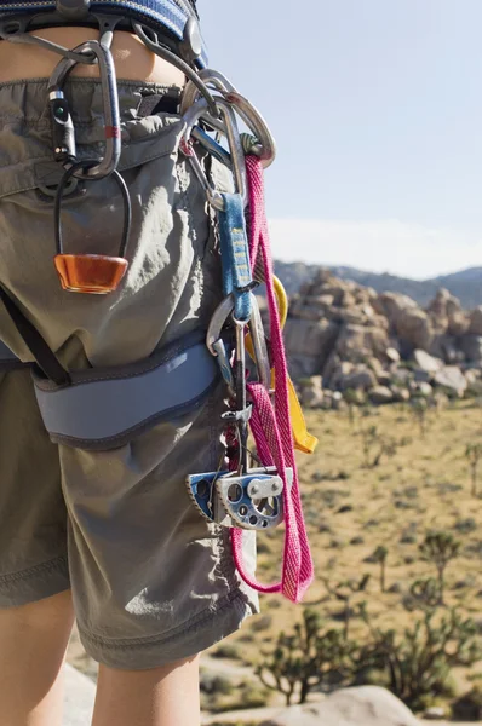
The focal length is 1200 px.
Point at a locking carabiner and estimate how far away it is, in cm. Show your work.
Position in the image: (66, 117)
Edges: (84, 42), (89, 178)
Span in the image = √((89 − 84)² + (178 − 42)²) = 136 px
Actual span ≈ 11.1 cm
Depth = focal length × actual span / span in the image = 1200 × 11.1 / 136 = 97.9 cm
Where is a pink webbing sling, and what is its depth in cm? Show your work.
Position in the image: (273, 416)
Edges: (251, 155), (287, 598)
Span in the image = √((287 − 251)² + (598 − 155)²) = 444 px
Actual span ≈ 39.2 cm
Depth = focal length × actual span / span in the image = 1200 × 39.2 / 444 = 105.9 cm
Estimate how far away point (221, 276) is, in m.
1.059
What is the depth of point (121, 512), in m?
1.009
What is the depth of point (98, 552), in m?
1.008
